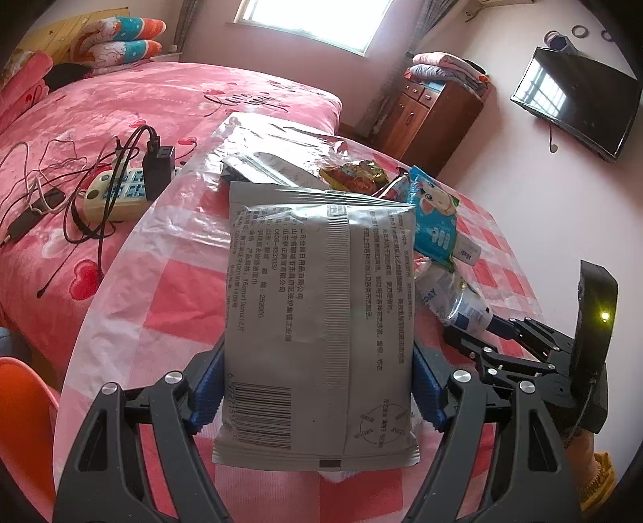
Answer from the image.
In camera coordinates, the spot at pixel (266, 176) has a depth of 21.6 centimeters.
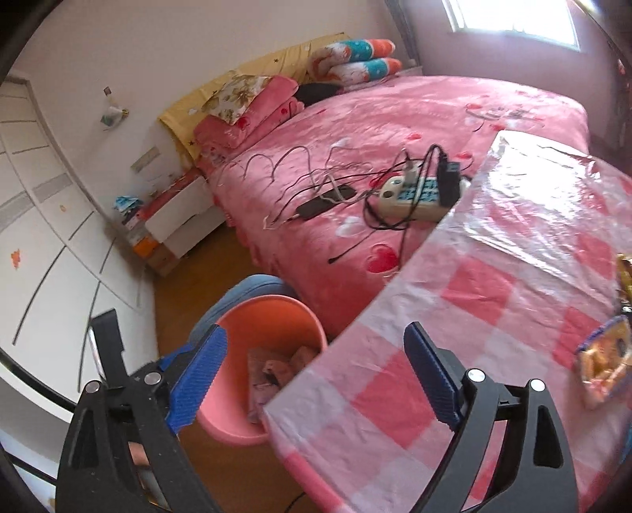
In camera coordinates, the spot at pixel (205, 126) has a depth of 127.5 centimeters.
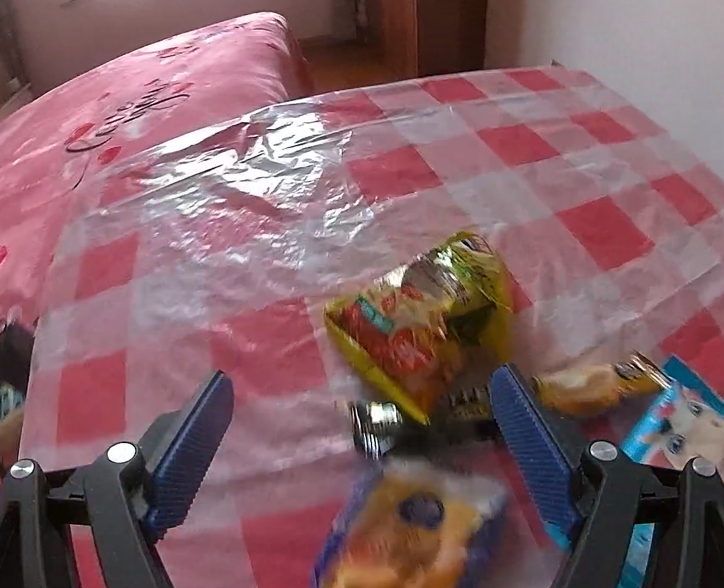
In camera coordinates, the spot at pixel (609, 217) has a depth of 22.7 centimeters.
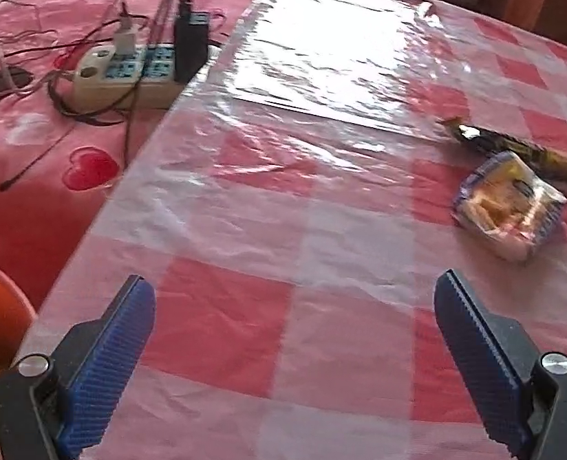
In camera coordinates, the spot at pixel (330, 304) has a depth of 18.5 centimeters.
